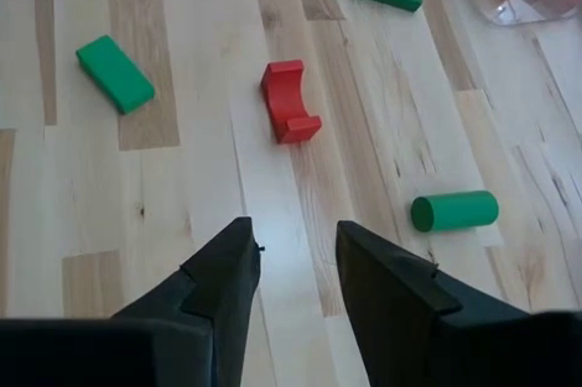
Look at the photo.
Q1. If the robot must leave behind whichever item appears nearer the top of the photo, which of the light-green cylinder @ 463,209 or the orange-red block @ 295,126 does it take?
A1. The light-green cylinder

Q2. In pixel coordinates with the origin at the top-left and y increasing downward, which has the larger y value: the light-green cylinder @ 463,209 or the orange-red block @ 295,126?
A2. The light-green cylinder

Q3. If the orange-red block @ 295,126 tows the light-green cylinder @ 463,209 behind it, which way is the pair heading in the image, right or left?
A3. Left

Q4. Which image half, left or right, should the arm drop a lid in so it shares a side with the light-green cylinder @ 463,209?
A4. Right

